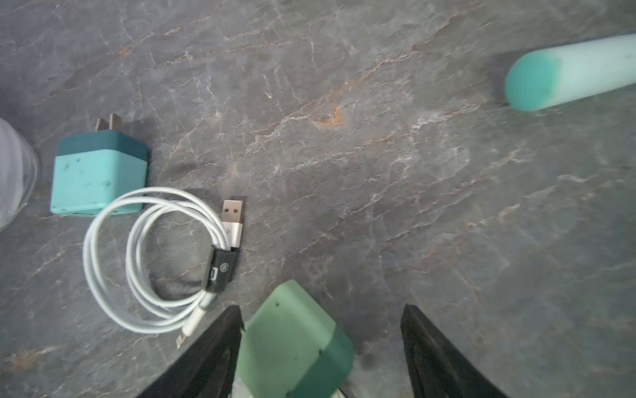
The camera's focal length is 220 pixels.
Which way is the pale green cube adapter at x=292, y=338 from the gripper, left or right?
Left
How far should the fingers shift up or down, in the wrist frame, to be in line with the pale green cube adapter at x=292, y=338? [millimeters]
Down by 9 mm
